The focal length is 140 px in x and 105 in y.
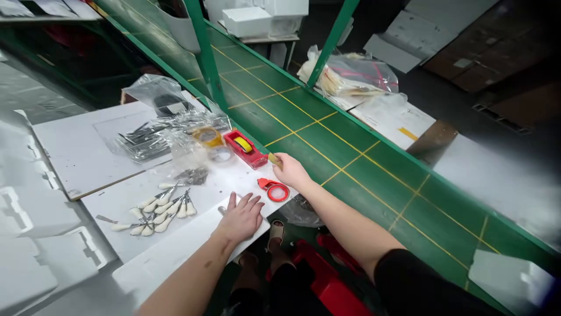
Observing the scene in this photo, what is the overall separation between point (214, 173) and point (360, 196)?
0.679 meters

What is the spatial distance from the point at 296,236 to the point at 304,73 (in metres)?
1.644

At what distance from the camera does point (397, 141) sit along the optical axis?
2.967ft

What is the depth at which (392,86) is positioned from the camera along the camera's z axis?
99.9cm

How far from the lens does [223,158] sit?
0.578m

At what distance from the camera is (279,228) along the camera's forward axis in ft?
3.721

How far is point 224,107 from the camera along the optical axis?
0.589 meters

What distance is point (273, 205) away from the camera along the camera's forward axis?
0.513m

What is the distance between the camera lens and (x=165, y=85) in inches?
19.56

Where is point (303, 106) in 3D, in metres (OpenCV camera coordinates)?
(0.180, -0.475, 0.959)

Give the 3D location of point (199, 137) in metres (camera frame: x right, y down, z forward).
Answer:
(-0.320, -0.107, 0.552)

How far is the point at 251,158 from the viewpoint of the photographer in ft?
1.763

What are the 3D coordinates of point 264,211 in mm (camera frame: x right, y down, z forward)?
(-53, 270, 517)

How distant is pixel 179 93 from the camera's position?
0.530 m

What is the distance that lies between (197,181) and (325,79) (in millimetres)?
1000

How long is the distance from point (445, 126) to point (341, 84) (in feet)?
6.698
